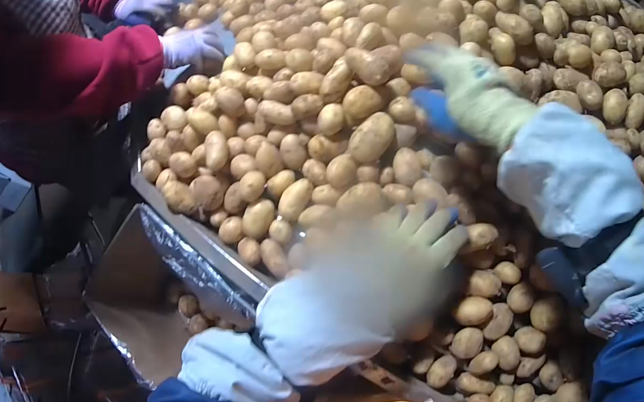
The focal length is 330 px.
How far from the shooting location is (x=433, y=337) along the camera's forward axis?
42.8 centimetres

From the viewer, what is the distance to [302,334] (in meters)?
0.30

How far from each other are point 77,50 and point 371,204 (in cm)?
54.2

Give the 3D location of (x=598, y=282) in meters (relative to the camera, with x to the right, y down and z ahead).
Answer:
(0.233, 0.072, 0.204)

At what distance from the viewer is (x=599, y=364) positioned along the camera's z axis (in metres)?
0.17

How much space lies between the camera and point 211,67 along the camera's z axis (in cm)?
66.3

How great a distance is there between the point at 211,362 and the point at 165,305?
55.9cm

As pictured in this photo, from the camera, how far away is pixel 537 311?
0.38m

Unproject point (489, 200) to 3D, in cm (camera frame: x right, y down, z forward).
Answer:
(24.6, 0.1, 44.8)

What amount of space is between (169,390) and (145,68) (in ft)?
1.71

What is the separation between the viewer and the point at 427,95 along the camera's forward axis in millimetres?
351

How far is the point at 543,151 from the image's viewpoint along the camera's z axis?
237 mm

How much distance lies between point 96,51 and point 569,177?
25.87 inches

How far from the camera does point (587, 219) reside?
0.701ft

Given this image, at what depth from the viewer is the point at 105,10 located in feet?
2.02

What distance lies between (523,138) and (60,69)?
0.65m

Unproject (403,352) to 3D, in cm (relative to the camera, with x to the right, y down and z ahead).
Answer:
(11.4, 21.5, 42.8)
